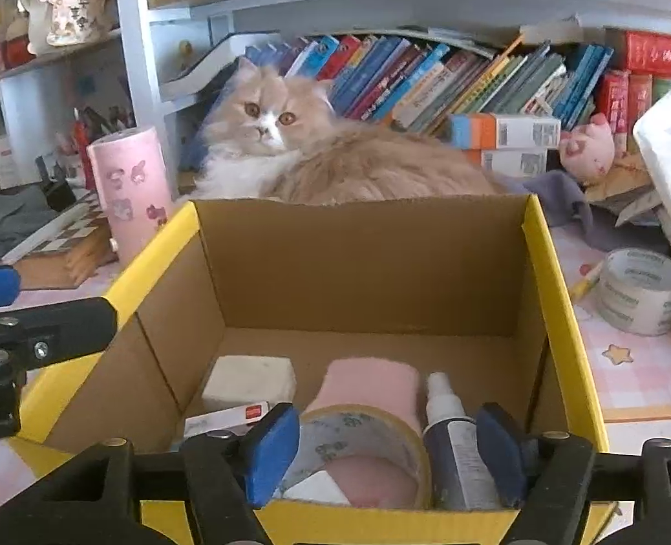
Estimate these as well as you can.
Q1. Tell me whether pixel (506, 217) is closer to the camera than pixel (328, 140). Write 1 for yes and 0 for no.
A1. 1

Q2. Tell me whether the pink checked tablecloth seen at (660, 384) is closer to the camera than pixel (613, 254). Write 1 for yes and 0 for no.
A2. 1

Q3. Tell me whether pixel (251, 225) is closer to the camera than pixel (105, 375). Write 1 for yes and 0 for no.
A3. 0

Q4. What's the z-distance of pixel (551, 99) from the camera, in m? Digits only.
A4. 0.584

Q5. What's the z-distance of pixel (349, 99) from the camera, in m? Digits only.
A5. 0.655

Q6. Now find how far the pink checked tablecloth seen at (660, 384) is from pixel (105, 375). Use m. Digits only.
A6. 0.371

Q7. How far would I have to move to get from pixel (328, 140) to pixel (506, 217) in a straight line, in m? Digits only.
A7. 0.252

